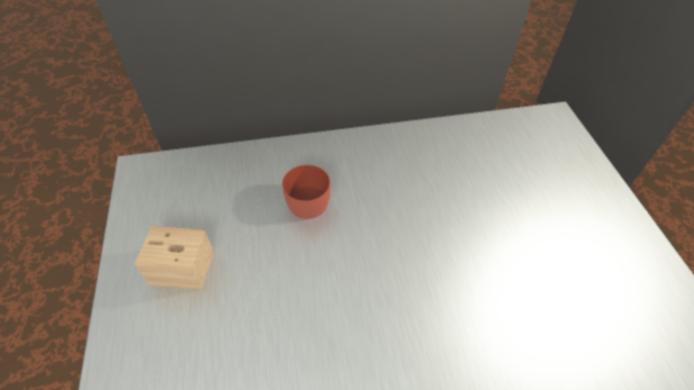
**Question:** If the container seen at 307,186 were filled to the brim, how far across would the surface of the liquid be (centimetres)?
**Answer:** 9 cm.

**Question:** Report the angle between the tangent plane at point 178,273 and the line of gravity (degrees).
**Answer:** 1 degree.

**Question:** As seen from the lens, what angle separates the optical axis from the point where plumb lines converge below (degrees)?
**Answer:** 39 degrees.

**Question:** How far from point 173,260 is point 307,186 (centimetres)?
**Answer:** 31 cm.

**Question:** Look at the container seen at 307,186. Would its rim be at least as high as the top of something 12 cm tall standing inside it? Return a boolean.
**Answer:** False

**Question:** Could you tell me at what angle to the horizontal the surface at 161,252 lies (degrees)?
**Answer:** 1 degree.

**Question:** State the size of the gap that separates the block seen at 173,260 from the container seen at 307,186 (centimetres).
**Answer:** 16 cm.

